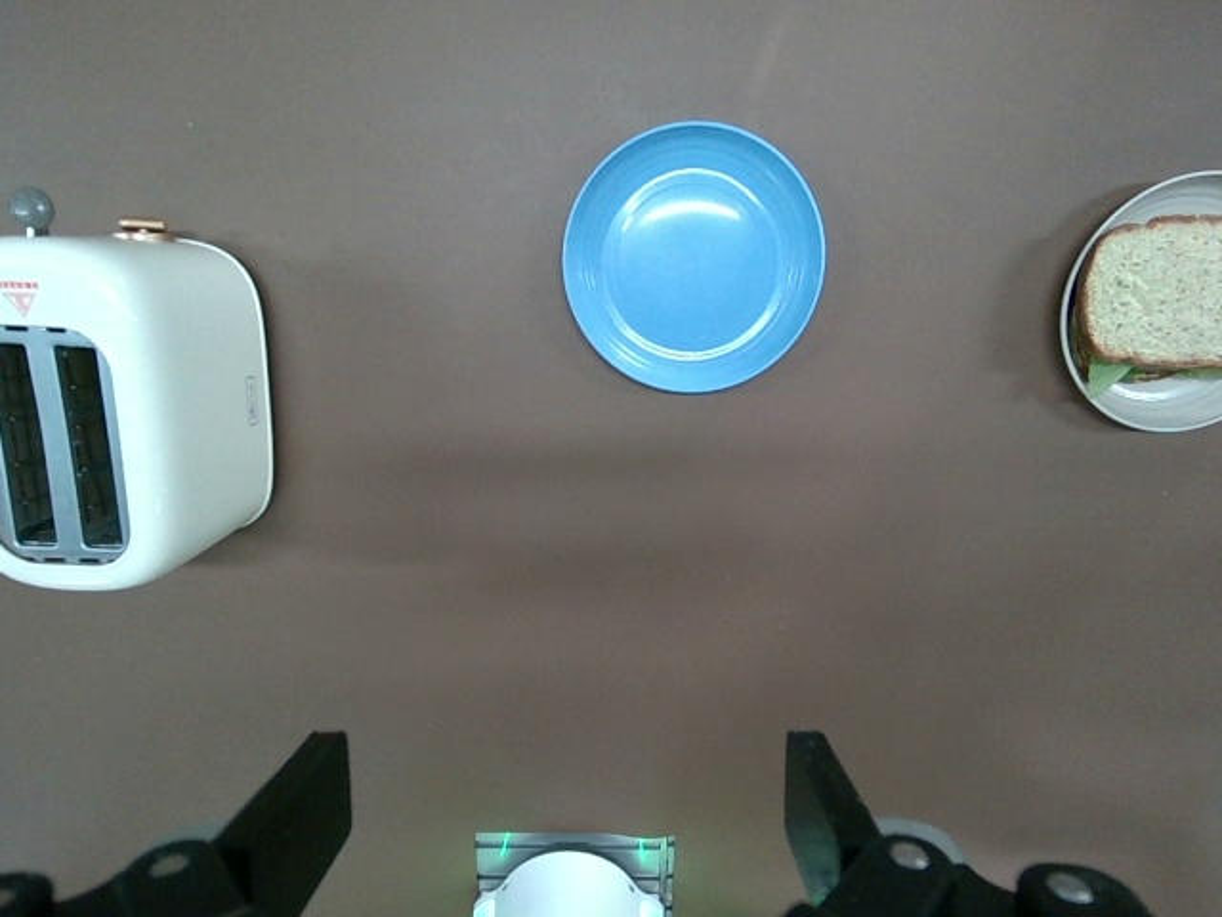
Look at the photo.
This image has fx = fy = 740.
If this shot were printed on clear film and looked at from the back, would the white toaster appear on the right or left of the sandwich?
Right.
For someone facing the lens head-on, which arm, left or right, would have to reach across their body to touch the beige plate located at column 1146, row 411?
Right.
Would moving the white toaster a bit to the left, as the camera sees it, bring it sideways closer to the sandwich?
No.
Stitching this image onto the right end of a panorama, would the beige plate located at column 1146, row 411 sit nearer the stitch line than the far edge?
No.
